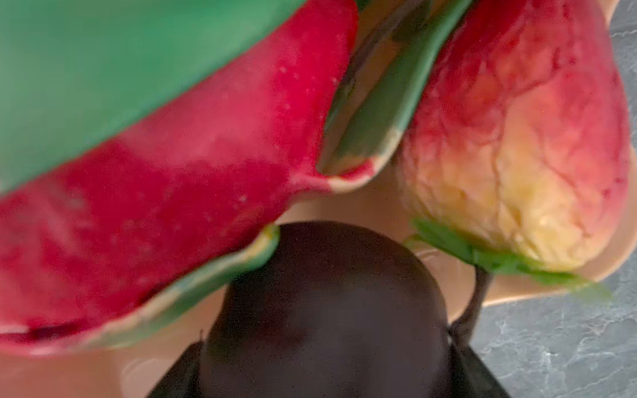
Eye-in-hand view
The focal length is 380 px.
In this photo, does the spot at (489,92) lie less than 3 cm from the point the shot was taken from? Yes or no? No
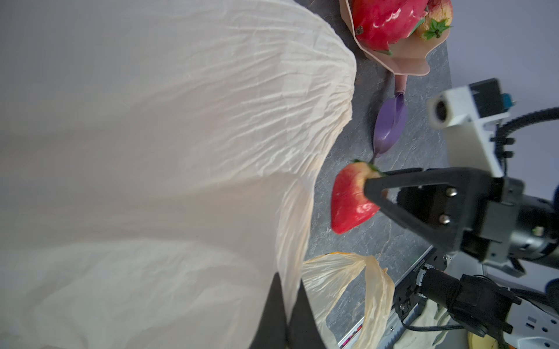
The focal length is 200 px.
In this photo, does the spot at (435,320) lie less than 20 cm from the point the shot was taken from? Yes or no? No
